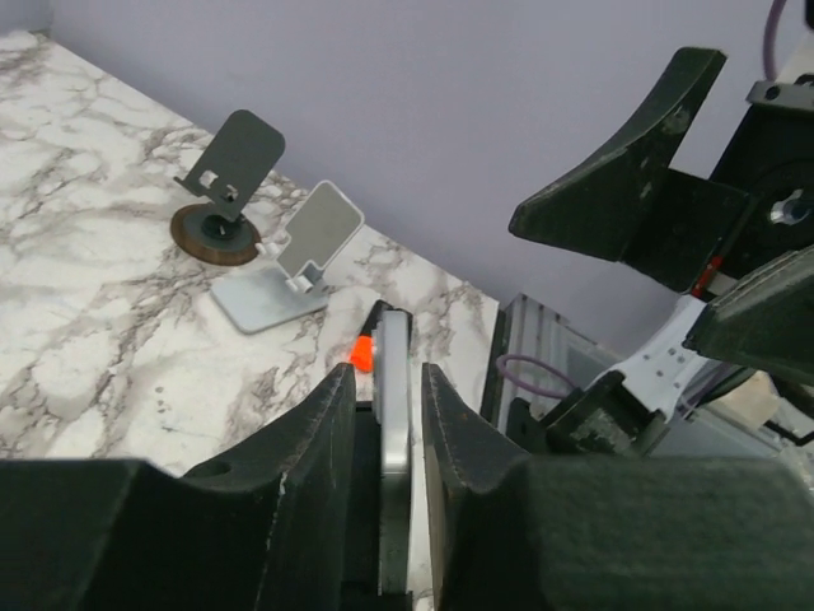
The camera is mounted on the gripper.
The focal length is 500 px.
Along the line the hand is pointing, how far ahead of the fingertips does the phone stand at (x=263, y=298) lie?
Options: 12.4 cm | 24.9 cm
24.9 cm
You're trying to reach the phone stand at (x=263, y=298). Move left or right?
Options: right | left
left
